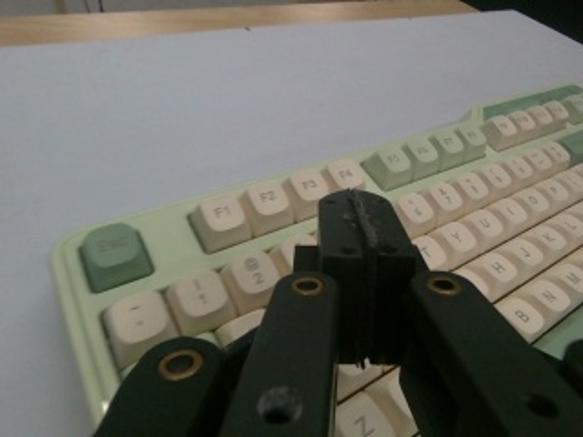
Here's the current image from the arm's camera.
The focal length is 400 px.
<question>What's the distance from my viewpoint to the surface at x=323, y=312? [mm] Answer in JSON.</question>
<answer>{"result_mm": 66}</answer>
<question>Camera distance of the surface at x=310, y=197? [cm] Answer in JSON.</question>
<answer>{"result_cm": 15.6}</answer>
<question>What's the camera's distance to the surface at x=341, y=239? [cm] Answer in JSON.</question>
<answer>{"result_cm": 8.2}</answer>
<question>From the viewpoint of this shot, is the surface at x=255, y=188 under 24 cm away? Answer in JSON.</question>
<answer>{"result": true}</answer>
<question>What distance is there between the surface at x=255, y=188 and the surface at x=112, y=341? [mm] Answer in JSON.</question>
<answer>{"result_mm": 71}</answer>
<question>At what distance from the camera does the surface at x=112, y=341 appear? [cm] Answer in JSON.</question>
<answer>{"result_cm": 11.5}</answer>
